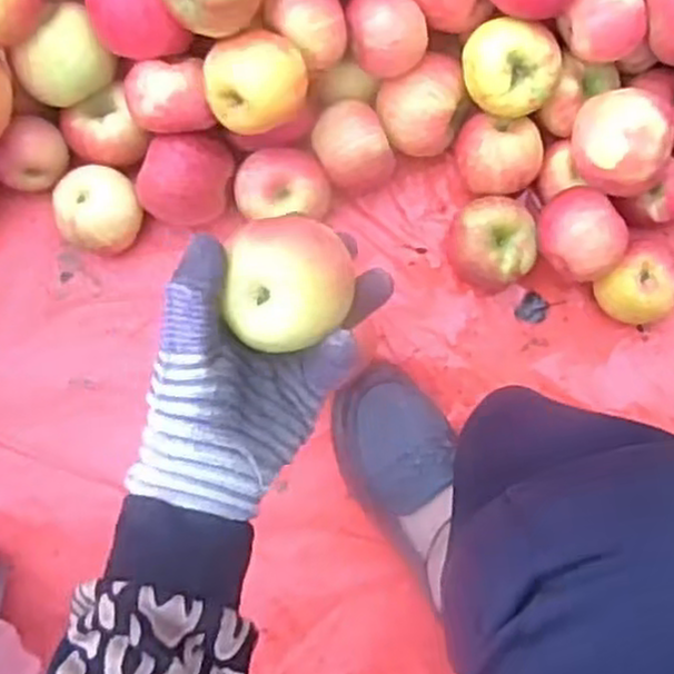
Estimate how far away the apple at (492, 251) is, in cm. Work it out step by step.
Edge pixels: (492, 196), (492, 294)
True size ≈ 8.3 cm
Apparent size = 294 - 196 = 98 px
Focal length ≈ 850 px
Distance from the camera = focal length × true size / apparent size = 850 × 8.3 / 98 = 72.0 cm
